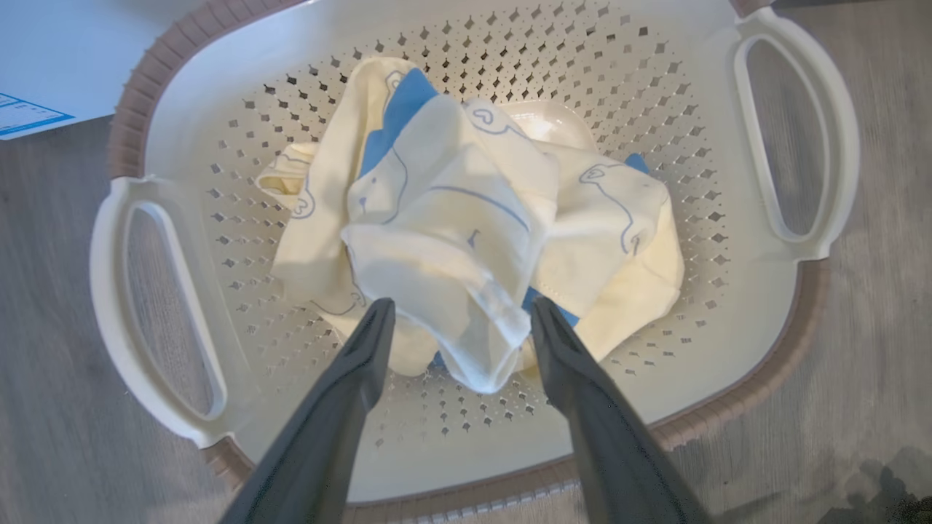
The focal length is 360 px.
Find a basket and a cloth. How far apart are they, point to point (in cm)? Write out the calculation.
Basket: pixel (638, 60), depth ≈ 20.7 cm
Cloth: pixel (461, 219), depth ≈ 12.7 cm
Offset in the image plane ≈ 14.5 cm
Depth offset = 20.7 − 12.7 = 8.0 cm
Total distance = √(offset in the image plane² + depth offset²) = √(14.5² + 8.0²) = 16.6 cm
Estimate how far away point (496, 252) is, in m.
0.126
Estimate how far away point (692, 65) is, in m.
0.183
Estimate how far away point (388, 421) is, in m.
0.212
